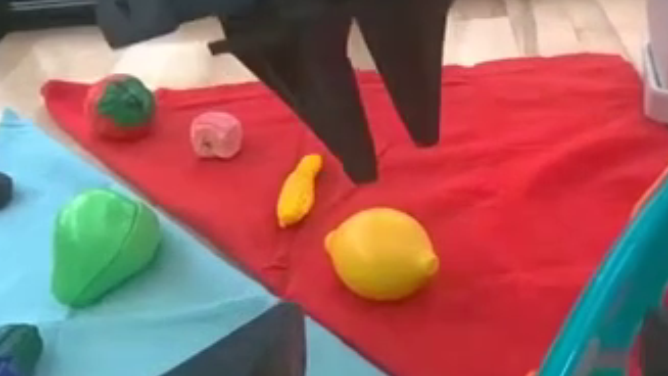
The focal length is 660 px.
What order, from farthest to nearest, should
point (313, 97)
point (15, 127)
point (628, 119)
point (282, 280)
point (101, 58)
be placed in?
point (101, 58) > point (15, 127) > point (628, 119) > point (282, 280) > point (313, 97)

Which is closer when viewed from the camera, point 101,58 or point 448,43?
point 448,43

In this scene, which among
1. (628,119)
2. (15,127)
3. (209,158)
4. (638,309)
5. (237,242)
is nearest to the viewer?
(638,309)

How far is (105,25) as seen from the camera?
24.0 cm

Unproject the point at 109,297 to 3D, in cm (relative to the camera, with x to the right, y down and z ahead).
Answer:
(-11.3, 5.6, 34.7)

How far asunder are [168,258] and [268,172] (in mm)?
88

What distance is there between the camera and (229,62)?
1.861ft

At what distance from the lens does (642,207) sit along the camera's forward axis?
0.20 meters

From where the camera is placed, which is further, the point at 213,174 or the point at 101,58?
the point at 101,58

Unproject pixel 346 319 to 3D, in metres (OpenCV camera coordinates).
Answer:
(0.006, 0.061, 0.307)

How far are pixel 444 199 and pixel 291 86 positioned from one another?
0.14 meters

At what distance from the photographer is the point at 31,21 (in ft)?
2.26

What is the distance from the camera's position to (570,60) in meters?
0.47

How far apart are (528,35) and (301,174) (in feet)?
0.79

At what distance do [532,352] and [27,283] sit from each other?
266 mm

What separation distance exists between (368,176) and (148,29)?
0.346ft

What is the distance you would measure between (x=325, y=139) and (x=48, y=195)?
233 millimetres

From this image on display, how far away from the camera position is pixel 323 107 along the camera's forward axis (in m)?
0.27

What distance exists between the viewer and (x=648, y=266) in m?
0.19

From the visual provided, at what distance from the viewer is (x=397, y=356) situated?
0.940 ft

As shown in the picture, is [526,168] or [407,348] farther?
[526,168]

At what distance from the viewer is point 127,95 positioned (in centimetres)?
46.5

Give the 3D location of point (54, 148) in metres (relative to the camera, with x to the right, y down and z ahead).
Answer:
(-0.185, -0.025, 0.471)
